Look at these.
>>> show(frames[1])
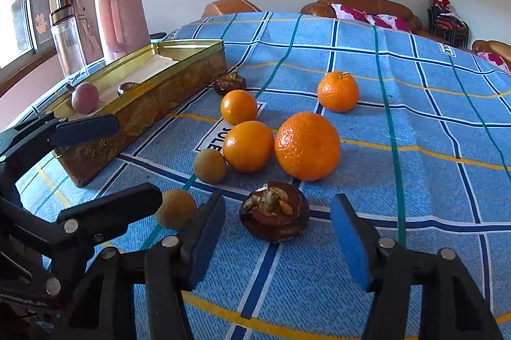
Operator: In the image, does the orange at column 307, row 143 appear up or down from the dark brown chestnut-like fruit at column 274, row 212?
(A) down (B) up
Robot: B
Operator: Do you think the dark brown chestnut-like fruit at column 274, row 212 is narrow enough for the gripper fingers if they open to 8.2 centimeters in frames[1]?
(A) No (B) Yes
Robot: B
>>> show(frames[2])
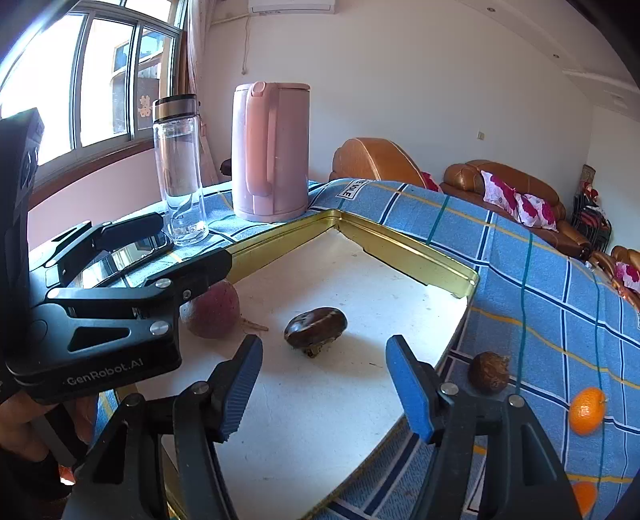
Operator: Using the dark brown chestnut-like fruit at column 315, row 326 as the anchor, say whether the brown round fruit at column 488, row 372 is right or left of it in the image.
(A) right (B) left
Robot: A
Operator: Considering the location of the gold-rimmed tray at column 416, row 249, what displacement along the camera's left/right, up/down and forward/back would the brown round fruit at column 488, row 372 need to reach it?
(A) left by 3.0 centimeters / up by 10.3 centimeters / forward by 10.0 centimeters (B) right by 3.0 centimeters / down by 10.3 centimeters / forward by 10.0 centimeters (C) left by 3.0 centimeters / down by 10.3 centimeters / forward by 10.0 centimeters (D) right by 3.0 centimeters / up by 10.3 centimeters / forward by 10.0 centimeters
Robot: A
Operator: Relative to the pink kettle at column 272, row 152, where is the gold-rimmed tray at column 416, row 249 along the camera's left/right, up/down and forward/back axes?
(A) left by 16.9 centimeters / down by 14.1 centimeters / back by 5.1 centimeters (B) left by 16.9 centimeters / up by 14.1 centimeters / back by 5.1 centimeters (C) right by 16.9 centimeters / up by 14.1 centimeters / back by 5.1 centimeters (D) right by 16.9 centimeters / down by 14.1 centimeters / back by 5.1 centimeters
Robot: D
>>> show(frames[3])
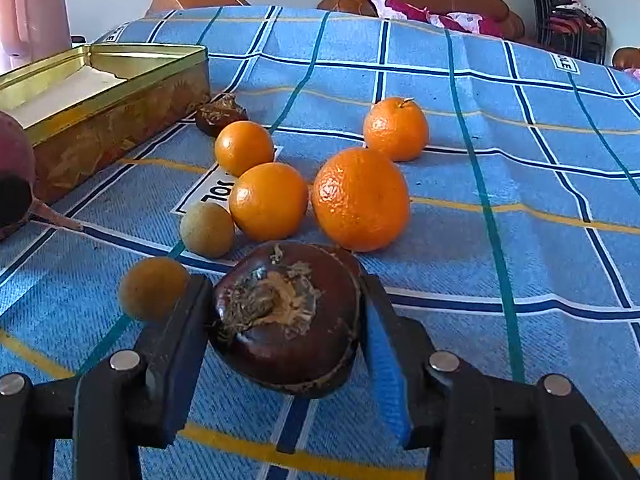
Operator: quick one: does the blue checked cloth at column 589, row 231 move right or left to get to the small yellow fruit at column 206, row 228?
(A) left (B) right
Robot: A
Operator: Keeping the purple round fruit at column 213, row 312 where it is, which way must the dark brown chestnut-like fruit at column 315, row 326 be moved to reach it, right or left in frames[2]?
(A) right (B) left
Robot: B
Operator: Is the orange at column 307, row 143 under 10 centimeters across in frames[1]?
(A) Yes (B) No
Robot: A
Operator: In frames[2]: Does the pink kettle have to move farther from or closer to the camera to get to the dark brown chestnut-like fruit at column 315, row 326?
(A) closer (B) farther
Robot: A
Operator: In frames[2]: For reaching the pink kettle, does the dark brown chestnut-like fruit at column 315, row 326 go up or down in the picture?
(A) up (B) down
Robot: A
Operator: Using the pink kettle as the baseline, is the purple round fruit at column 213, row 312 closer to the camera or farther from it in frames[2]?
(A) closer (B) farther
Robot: A
